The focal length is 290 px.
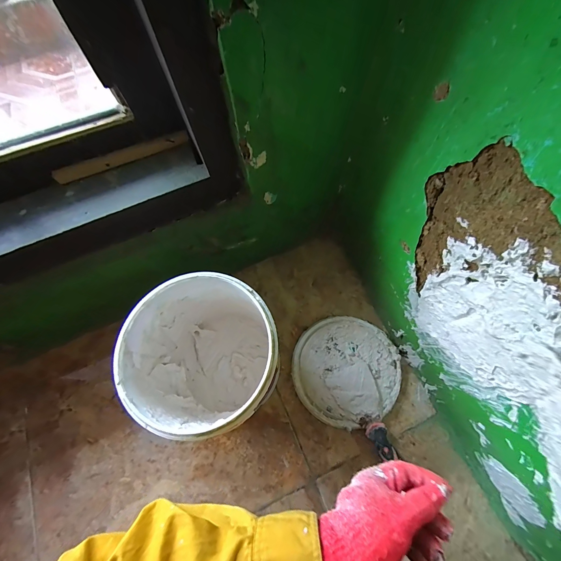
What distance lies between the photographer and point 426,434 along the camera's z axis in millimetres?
454

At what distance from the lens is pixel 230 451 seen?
0.455 metres

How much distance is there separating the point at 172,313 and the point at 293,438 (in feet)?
0.896

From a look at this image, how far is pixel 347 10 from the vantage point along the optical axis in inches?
9.97

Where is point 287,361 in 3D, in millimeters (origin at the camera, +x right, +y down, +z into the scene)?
(12, 139, 498)

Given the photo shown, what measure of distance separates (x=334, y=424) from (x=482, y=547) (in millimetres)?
247

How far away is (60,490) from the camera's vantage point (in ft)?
1.454

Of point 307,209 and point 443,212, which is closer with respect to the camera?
point 443,212

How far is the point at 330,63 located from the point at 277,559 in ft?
1.457

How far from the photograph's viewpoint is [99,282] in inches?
17.10

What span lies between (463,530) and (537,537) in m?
0.083

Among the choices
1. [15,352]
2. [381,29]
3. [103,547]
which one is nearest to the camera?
[103,547]

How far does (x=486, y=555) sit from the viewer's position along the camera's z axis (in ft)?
1.297

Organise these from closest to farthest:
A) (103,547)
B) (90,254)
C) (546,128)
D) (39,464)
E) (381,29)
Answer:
(546,128) < (103,547) < (381,29) < (90,254) < (39,464)

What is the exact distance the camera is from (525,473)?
0.341 meters

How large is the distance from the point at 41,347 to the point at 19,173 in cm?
31.2

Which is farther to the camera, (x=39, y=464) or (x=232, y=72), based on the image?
(x=39, y=464)

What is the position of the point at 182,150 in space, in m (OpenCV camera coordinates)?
(-0.129, -0.171, 0.379)

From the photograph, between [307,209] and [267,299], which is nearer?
[307,209]

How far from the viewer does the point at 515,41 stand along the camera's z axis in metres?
0.191

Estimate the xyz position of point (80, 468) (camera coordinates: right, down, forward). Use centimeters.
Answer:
(-31.4, 29.6, 45.3)

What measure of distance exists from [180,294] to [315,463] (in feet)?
1.083

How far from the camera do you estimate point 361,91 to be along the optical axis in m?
0.336
